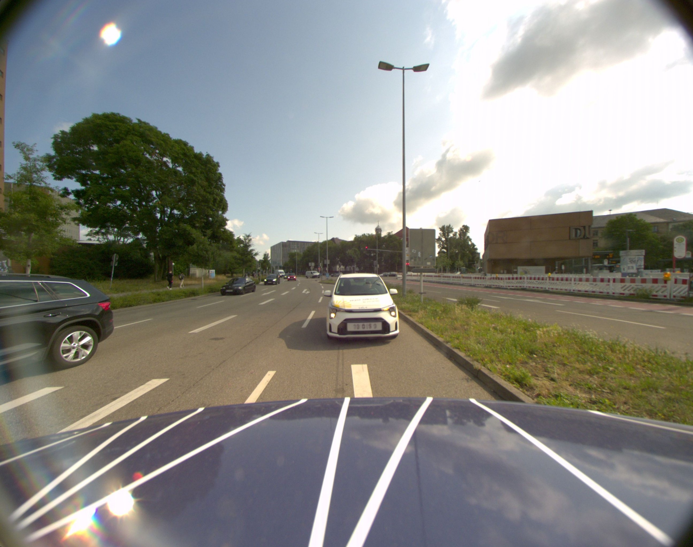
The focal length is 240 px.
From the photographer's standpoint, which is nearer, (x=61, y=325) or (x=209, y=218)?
(x=61, y=325)

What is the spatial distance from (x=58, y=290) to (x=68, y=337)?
0.86 m

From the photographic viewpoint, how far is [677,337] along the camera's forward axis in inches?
236

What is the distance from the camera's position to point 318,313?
974cm

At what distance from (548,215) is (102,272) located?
52017 millimetres

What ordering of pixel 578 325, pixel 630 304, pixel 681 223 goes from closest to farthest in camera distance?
pixel 578 325, pixel 630 304, pixel 681 223

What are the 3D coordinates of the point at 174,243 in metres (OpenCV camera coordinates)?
(-19.37, -3.63, 27.19)

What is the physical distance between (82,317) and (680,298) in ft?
65.3

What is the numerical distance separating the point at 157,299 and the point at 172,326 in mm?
7523

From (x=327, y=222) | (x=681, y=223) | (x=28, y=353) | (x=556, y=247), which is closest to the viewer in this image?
(x=28, y=353)

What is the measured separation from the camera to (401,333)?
4596mm

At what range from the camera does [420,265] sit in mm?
9832

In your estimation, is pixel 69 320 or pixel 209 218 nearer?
pixel 69 320

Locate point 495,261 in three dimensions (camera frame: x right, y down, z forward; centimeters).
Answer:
(1881, -194, 3111)

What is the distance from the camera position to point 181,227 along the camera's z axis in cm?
2482

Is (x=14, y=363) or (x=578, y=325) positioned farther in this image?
(x=578, y=325)

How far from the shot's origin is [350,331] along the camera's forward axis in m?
4.41

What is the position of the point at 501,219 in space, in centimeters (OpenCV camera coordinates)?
(1761, -653, 2785)

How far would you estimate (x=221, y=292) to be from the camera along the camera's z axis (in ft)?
61.4

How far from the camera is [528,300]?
1357 cm

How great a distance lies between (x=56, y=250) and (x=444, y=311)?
48.5 feet

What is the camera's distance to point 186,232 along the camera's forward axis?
24754 millimetres

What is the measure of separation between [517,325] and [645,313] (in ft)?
21.1
